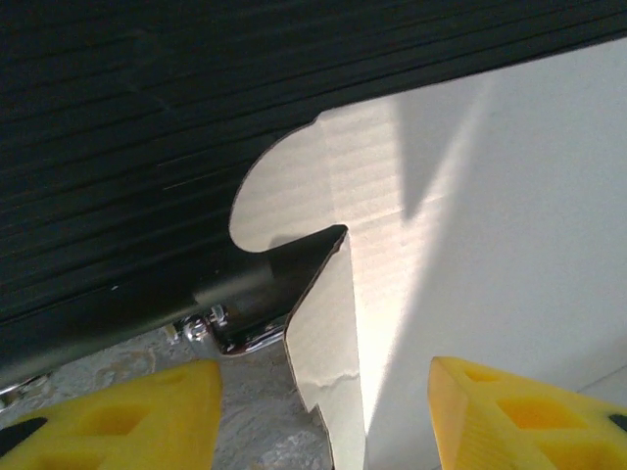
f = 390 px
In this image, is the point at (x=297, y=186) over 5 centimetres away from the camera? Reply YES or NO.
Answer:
YES
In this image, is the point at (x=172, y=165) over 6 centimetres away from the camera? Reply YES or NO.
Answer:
YES
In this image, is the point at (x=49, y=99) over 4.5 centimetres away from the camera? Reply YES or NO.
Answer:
YES
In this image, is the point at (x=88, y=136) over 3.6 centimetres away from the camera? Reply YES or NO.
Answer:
YES
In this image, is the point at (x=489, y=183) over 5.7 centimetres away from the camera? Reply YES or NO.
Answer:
YES
